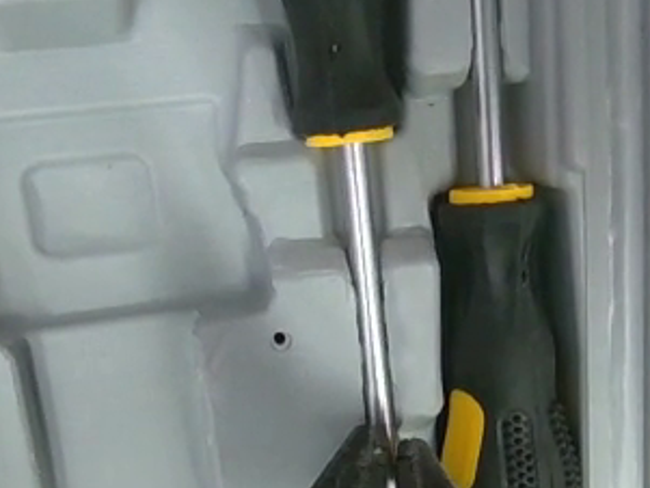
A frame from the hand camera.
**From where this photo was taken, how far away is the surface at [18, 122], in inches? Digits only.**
5.6

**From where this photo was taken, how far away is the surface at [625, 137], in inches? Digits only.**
5.5

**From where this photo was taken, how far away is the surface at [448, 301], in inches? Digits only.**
5.7

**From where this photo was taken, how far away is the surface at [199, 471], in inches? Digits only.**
6.0

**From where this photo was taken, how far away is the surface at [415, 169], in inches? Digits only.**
5.7

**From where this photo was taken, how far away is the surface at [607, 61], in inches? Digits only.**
5.4

